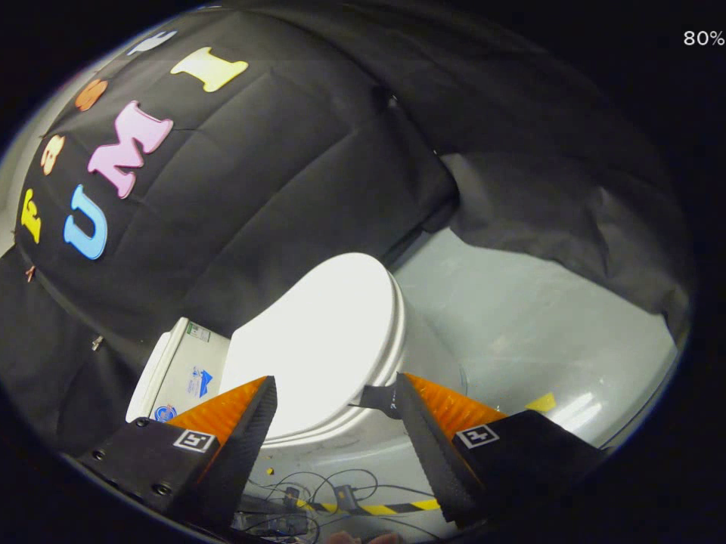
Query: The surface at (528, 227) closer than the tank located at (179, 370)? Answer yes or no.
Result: no
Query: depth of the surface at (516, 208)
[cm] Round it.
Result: 67
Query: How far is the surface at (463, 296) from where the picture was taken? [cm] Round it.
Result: 61
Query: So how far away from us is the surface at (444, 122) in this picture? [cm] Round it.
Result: 60
